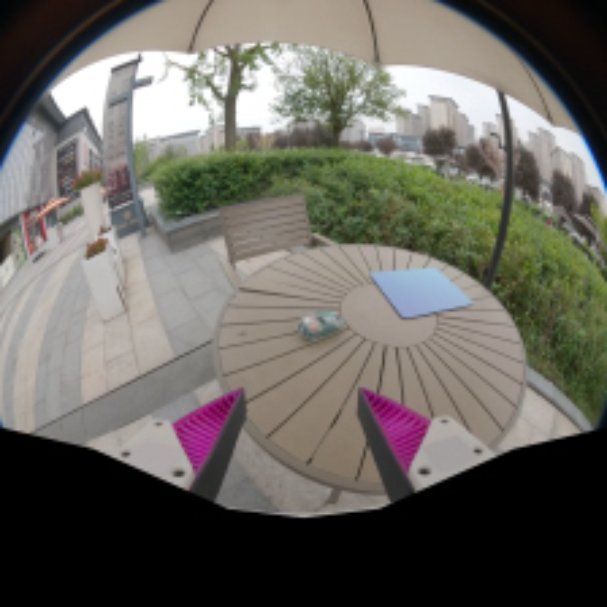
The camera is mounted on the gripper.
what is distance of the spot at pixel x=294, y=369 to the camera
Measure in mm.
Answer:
Maybe 420 mm.
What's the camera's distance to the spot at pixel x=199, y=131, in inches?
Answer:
The camera is 153.3 in from the spot at pixel x=199, y=131.
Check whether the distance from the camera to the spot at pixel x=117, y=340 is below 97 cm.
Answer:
no
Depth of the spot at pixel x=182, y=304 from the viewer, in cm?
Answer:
Roughly 191.4 cm.
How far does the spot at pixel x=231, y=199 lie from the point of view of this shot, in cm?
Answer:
330.2 cm or so.
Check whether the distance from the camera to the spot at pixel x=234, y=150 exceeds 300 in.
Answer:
no
